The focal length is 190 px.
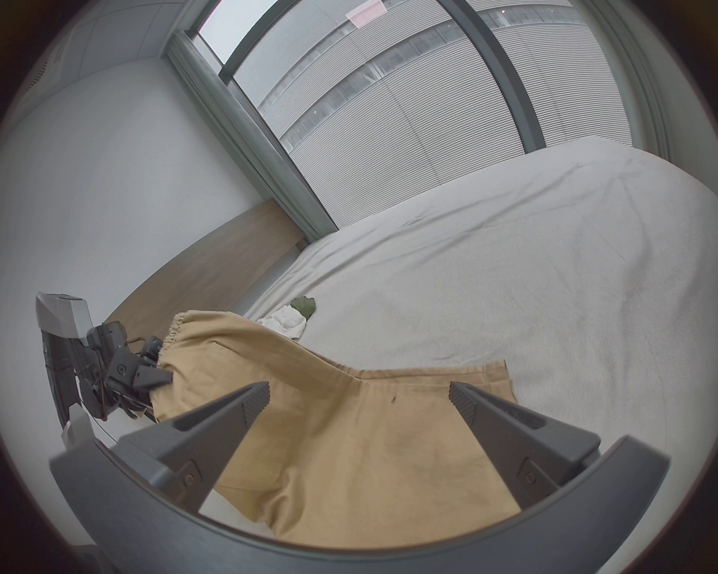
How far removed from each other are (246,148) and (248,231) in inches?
23.89

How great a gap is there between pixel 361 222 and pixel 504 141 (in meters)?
0.95

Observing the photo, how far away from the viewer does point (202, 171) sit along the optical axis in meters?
0.95

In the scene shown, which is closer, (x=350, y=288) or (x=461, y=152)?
(x=350, y=288)

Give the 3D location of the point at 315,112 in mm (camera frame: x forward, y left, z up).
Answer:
(948, 270, 1107)

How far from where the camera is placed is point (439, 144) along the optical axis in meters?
0.87

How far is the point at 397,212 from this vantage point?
0.87 m

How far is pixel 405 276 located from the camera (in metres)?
0.42

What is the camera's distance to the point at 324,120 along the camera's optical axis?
972mm

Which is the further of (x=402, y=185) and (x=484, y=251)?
(x=402, y=185)

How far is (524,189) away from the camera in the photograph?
0.40 m

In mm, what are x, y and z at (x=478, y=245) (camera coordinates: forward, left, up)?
(349, -245, 87)

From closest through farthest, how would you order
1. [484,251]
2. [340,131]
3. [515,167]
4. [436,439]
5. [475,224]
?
[436,439] → [484,251] → [475,224] → [515,167] → [340,131]

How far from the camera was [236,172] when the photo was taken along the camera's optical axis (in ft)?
3.83

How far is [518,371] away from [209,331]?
1.064 feet

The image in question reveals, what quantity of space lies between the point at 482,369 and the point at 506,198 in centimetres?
49.1

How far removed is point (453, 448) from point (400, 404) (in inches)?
3.25

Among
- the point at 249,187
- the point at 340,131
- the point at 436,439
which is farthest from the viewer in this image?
the point at 249,187

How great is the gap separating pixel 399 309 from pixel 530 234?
291mm

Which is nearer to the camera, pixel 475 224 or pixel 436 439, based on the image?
pixel 436 439

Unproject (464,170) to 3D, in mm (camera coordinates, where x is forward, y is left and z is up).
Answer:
(904, -599, 659)

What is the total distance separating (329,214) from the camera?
1.39m

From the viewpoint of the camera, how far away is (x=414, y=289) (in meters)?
0.37
